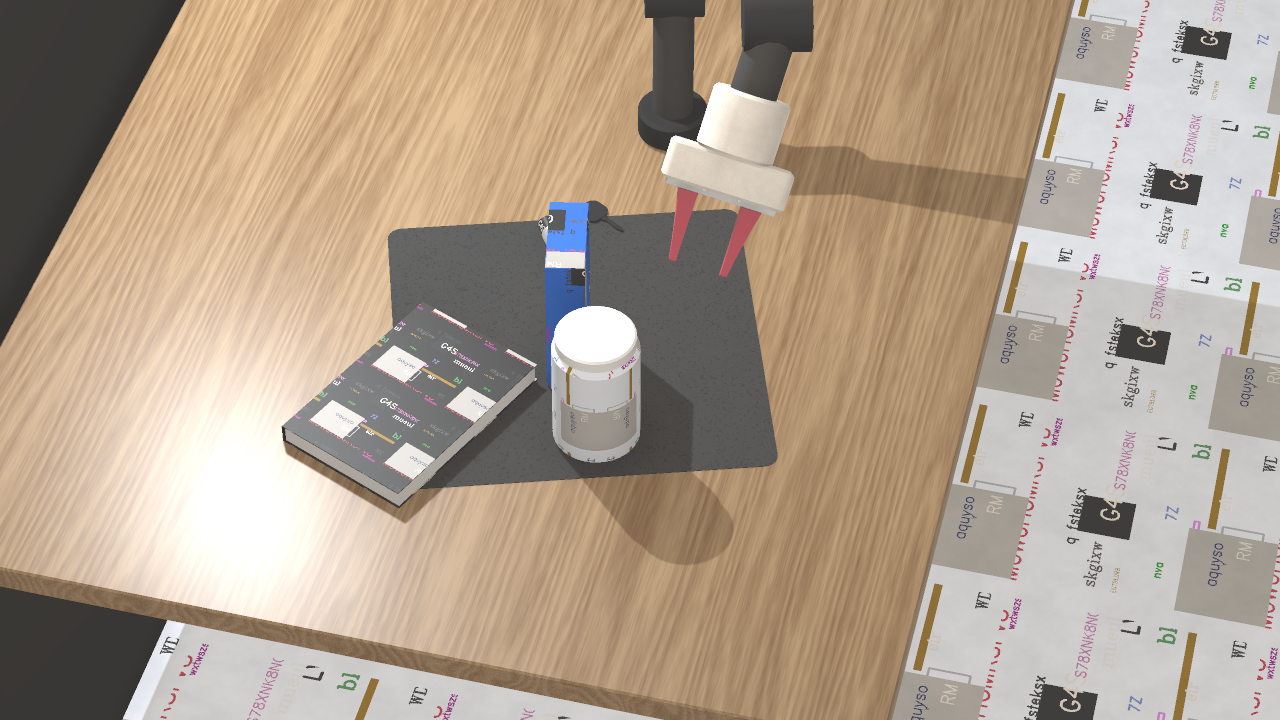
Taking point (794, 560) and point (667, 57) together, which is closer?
point (794, 560)

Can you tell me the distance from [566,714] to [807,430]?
896mm

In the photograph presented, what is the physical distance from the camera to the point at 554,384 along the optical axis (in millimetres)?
3341

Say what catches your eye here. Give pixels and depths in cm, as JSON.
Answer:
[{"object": "key", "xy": [600, 214], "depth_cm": 363.4}, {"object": "book", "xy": [409, 404], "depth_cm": 341.4}]

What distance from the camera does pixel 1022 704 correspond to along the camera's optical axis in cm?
421.2

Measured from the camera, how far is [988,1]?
3887 millimetres

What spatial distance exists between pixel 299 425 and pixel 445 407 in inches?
5.74

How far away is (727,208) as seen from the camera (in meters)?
3.646

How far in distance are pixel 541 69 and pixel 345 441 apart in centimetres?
61.2

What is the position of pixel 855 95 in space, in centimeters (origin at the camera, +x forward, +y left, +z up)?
(377.4, -23.7, 29.1)

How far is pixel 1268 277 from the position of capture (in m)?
4.737

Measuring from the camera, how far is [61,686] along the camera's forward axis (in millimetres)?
3939

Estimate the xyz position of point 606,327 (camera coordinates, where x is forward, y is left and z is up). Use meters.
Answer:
(3.320, 0.032, 0.032)

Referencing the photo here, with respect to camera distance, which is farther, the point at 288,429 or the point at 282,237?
the point at 282,237

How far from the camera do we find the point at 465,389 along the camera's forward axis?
3428 millimetres

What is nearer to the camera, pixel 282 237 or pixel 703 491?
pixel 703 491

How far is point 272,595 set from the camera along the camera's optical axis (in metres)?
3.269

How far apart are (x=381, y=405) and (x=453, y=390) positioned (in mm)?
74
